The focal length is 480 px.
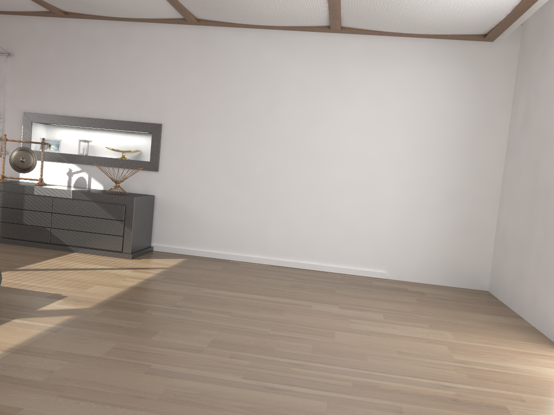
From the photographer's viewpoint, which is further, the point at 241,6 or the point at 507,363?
the point at 241,6

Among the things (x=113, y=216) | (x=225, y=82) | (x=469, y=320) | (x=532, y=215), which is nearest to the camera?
(x=469, y=320)

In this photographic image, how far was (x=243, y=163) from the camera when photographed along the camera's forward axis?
16.5 feet

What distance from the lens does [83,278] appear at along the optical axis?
378 cm

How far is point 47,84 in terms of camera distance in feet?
17.3

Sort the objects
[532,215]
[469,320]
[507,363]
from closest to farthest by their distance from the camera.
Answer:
[507,363], [469,320], [532,215]

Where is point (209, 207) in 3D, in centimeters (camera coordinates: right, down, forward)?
(-72, 0, 511)

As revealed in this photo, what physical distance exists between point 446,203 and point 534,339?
5.78 feet

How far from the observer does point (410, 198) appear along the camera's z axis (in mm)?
4815

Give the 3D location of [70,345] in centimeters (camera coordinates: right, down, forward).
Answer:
(-105, 70, 243)

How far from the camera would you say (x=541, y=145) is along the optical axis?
3.84 metres

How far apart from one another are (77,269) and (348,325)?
232 centimetres

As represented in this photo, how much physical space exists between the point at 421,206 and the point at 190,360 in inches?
124

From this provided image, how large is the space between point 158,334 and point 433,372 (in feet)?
4.96

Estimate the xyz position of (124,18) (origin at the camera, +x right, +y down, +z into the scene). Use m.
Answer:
(-1.53, -1.90, 4.81)

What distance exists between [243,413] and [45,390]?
815 millimetres

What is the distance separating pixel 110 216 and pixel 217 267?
3.77 ft

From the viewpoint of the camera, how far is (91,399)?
1.92 meters

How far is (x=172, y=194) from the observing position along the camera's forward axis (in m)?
5.15

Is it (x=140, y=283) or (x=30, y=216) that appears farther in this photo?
(x=30, y=216)

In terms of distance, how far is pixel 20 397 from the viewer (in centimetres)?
188

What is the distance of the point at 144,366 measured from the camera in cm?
227

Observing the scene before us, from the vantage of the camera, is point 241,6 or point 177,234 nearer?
point 241,6
